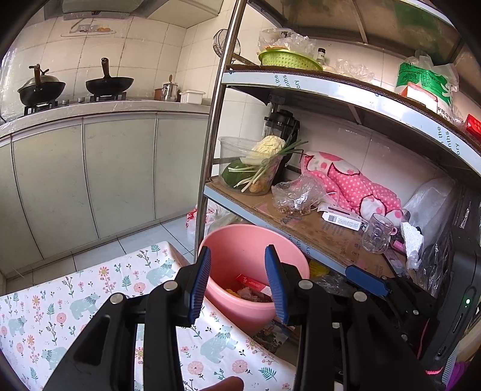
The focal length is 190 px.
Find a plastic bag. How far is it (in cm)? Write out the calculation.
Pixel: (294, 197)
Edge pixels: (274, 205), (324, 187)
Apparent size = √((324 − 274)² + (205 − 187)²) = 53 px
Actual size ≈ 14.5 cm
Depth = focal length × actual size / apparent size = 190 × 14.5 / 53 = 52.0 cm
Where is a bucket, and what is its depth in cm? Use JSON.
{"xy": [237, 246], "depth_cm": 45.7}
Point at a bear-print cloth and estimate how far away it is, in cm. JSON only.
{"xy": [224, 348], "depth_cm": 21.2}
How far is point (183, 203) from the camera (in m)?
1.25
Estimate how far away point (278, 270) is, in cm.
9.3
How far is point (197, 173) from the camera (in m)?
1.21
